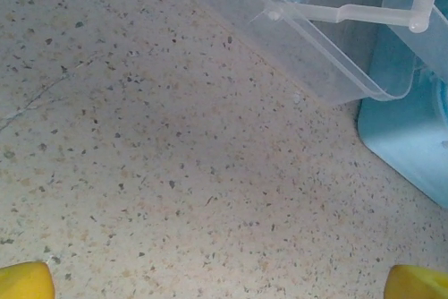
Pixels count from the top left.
Operator: From this vantage point, how far off is the case near (423, 147) in m? A rough figure will do.
Robot: Approx. 0.24 m.
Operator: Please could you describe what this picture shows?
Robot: The picture shows a pale speckled surface with a clear plastic item and a light blue item at the upper right, and yellow gripper tips in the bottom corners.
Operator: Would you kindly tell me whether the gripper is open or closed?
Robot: It is open.
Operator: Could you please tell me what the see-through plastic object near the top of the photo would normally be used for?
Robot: It looks like a container, which is normally used for holding or storing things.
Operator: To center the gripper on the case near (423, 147), go left or right?
Robot: Right.
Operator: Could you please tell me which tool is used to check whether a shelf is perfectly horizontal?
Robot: A spirit level.
